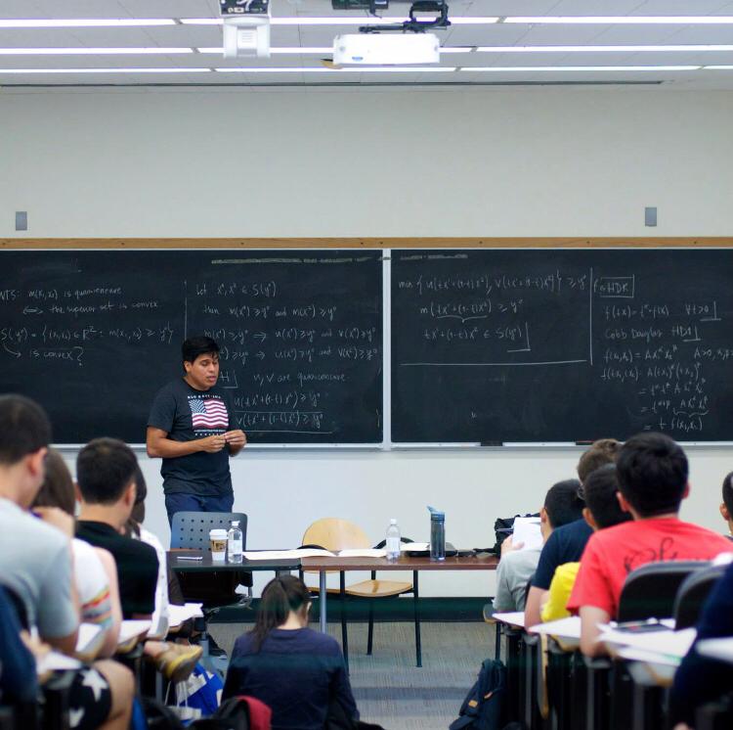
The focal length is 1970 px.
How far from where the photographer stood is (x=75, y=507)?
5.48 metres

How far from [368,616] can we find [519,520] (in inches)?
115

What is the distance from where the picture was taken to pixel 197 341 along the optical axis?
415 inches

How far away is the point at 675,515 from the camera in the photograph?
5137 mm

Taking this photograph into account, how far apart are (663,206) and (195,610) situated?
20.3ft

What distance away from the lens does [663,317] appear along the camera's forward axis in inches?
490

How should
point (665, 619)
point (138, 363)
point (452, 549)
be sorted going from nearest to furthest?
point (665, 619), point (452, 549), point (138, 363)

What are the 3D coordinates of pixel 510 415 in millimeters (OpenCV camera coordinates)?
(906, 316, 12408)

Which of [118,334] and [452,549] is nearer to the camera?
[452,549]

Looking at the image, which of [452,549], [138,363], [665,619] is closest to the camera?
[665,619]

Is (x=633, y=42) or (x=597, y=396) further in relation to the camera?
(x=597, y=396)

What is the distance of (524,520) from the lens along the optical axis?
904cm

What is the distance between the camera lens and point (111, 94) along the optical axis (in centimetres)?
1235

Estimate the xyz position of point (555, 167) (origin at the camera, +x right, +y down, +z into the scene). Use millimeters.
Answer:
(1194, -1244, 12465)

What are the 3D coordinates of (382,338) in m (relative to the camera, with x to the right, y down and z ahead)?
(0.10, -0.17, 12.39)

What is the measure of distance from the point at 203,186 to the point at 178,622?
19.4 ft

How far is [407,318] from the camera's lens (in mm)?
12380

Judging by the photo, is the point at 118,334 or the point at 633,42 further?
the point at 118,334

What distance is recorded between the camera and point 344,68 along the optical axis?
10.9m

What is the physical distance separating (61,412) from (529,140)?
134 inches

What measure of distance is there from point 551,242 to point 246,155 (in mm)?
1996

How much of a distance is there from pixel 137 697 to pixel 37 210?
7432 millimetres

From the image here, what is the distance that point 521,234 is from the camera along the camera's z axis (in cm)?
1249
